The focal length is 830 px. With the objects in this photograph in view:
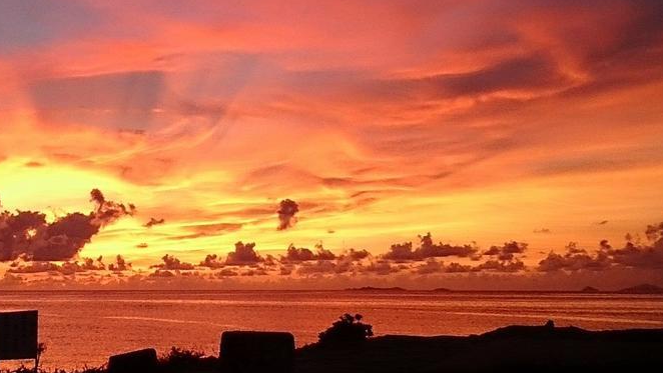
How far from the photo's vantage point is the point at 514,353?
21499 millimetres

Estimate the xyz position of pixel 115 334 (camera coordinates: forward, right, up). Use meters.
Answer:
(78.10, -20.64, -14.43)

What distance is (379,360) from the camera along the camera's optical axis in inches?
963

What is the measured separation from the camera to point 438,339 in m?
30.0

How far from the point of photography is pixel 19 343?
65.7ft

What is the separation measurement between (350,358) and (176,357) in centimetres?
519

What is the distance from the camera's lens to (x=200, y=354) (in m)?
31.5

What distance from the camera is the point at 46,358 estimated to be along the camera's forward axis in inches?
2010

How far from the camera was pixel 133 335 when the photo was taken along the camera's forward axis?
76.8m

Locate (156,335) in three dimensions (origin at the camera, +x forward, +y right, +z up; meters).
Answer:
(75.34, -16.03, -13.90)

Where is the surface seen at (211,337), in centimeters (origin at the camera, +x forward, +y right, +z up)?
(7190, -1041, -1330)

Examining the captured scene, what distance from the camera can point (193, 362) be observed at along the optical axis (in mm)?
23837

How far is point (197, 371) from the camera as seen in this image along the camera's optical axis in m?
21.2
